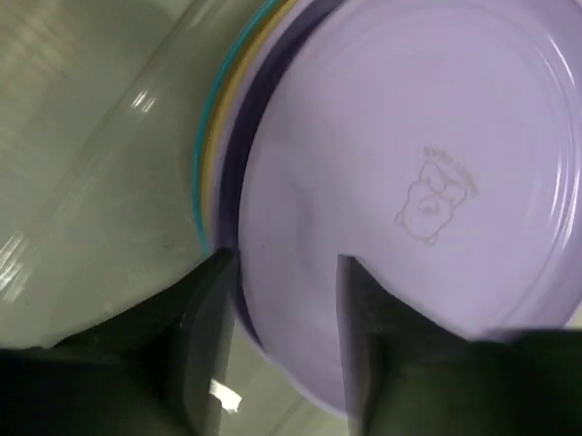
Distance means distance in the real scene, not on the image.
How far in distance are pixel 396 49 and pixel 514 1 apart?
0.050 metres

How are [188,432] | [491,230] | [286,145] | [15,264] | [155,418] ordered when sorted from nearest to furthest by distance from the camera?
[155,418]
[188,432]
[286,145]
[15,264]
[491,230]

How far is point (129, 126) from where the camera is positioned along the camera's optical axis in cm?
18.4

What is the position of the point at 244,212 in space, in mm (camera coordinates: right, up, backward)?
(-17, 2, -162)

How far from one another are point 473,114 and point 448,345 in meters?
0.151

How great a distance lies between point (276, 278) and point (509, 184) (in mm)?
124

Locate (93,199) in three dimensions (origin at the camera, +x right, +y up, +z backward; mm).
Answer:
(-83, 8, -190)

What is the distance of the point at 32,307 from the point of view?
198 millimetres

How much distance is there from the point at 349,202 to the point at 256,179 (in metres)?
0.049

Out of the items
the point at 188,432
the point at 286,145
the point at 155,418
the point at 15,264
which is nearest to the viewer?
the point at 155,418

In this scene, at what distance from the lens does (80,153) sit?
18.1 centimetres

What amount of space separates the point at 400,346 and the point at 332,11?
0.388 ft

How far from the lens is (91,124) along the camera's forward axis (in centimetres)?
17.8

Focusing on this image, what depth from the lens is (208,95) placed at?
18.8 cm

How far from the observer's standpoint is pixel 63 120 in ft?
0.571

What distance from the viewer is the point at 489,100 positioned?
0.639 ft

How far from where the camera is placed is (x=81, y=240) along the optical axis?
0.194 m

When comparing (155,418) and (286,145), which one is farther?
(286,145)

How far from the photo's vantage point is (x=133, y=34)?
172 mm

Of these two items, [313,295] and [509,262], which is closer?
[313,295]

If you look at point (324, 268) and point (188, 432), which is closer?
point (188, 432)

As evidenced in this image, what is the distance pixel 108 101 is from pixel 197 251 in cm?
7.8

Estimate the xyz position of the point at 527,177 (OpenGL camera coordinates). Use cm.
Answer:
(11.6, 2.0, -21.4)
